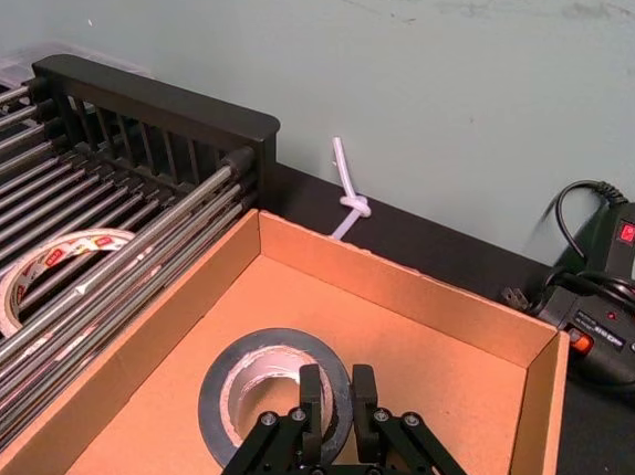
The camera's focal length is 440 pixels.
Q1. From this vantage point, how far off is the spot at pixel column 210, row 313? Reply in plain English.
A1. 27.6 cm, roughly.

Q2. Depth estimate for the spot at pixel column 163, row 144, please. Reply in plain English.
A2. The depth is 35.3 cm.

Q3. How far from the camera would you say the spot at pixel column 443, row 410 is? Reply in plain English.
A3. It's 23.4 cm away.

